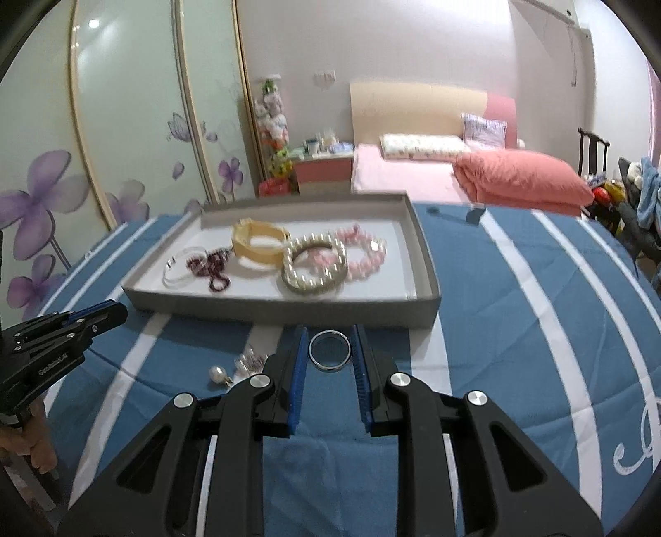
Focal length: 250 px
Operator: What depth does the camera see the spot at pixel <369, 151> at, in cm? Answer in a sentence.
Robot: The distance from the camera to the spot at pixel <369, 151> is 180.3 centimeters.
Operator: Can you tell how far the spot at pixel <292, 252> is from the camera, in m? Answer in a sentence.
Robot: The distance between the lens and the spot at pixel <292, 252> is 0.264 meters.
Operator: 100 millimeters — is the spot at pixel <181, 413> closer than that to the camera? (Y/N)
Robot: Y
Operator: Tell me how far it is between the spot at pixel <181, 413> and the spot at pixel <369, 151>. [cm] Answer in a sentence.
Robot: The Euclidean distance from the spot at pixel <181, 413> to the spot at pixel <369, 151> measures 201.5 centimeters.
